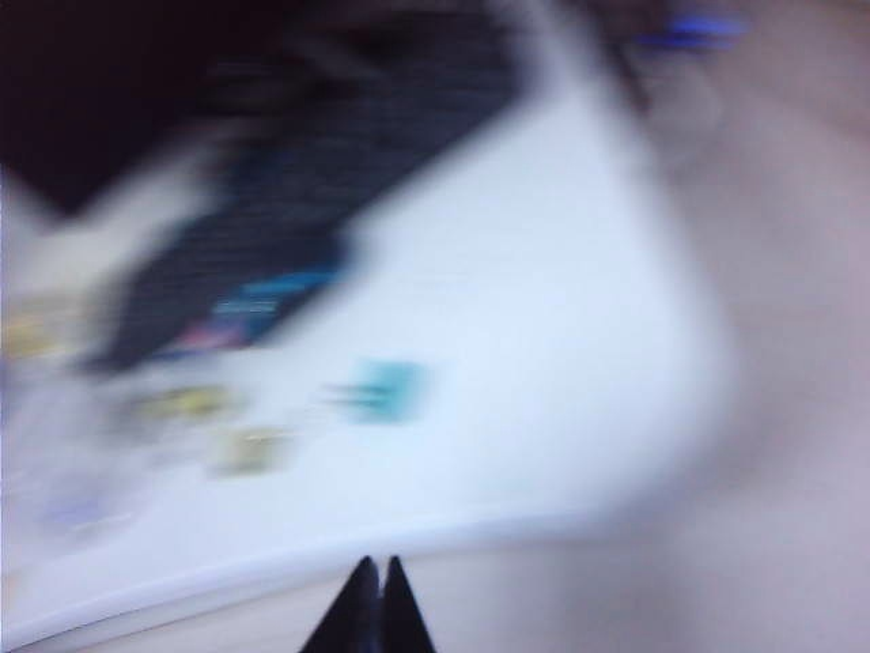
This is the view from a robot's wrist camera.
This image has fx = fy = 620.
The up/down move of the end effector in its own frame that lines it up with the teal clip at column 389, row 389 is 8.6 cm down.
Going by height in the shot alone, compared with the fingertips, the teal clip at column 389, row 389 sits higher.
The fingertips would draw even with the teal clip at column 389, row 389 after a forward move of 15.6 cm.
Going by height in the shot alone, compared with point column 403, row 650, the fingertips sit higher.
